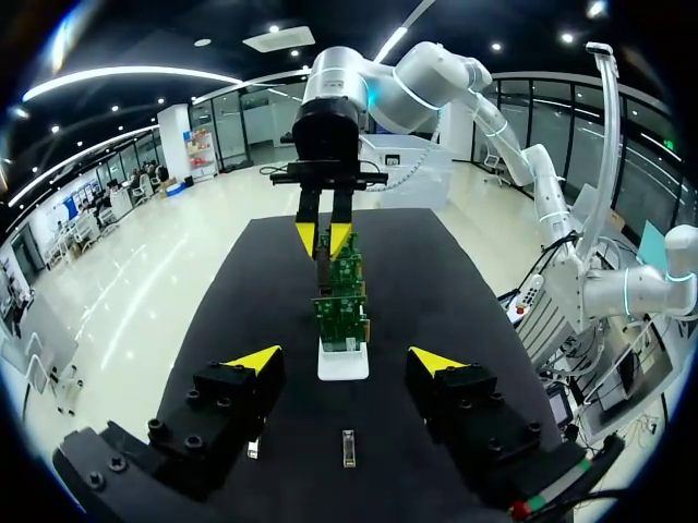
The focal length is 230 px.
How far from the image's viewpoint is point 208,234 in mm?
2424

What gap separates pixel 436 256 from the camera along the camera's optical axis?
0.584 m

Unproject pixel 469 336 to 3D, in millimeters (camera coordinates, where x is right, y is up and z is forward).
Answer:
(221, -133, 375)

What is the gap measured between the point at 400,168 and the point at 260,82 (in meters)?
4.642

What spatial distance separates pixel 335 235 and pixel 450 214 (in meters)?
2.766

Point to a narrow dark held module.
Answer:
[324, 245]

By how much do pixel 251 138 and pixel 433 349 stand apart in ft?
19.629

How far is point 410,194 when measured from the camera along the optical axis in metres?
2.438

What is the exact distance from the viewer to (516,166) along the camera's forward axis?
0.594 meters

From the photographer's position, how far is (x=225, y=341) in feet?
1.247

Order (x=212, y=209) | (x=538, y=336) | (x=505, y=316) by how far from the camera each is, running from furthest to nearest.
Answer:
(x=212, y=209), (x=538, y=336), (x=505, y=316)

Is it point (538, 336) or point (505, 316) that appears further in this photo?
point (538, 336)

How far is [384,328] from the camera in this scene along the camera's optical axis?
0.408 m

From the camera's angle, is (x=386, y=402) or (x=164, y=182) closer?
(x=386, y=402)

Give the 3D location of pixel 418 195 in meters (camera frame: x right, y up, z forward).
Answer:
(0.761, 0.796, 2.460)

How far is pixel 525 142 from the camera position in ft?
10.115

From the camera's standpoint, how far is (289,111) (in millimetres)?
4469

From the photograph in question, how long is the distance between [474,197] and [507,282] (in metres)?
2.051
